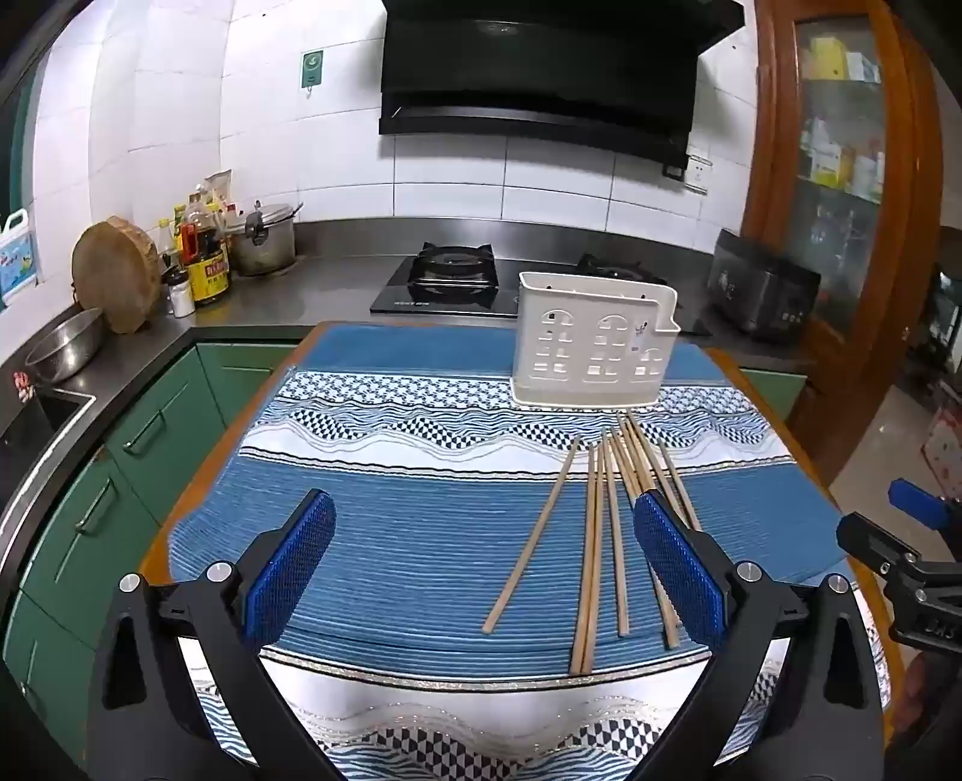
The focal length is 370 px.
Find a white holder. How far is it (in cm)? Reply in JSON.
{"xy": [596, 340], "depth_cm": 38.9}
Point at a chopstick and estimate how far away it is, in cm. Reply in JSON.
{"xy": [556, 489], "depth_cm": 32.3}
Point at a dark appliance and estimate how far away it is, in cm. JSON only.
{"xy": [766, 294], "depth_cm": 67.8}
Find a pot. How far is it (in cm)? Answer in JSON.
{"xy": [262, 237], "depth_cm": 79.9}
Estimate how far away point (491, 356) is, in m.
0.537
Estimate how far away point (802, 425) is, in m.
0.756
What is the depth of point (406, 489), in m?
0.321
